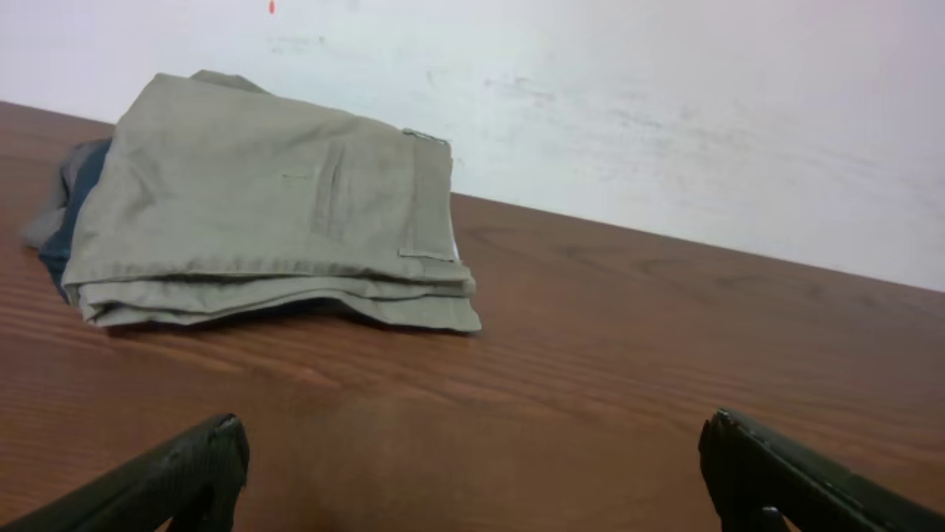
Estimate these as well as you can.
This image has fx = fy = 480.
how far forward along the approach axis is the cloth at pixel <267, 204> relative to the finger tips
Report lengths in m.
Approximately 0.265 metres.
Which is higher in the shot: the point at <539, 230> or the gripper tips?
The point at <539, 230> is higher in the shot.
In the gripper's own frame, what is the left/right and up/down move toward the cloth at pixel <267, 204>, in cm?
Move the gripper 15.3 centimetres left and 4.2 centimetres down.
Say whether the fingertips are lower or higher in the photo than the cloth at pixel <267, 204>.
In the photo, the fingertips appear lower than the cloth at pixel <267, 204>.
